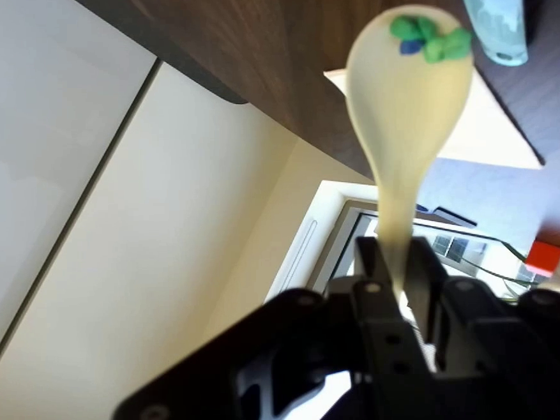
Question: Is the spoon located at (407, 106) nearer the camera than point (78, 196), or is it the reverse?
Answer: The spoon located at (407, 106).

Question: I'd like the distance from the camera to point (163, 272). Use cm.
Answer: About 179.0 cm.

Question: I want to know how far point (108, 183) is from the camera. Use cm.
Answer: About 161.7 cm.

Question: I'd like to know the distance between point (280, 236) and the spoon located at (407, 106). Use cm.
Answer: About 175.3 cm.

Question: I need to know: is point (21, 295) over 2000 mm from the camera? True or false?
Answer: False.

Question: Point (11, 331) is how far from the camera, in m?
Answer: About 1.540 m.

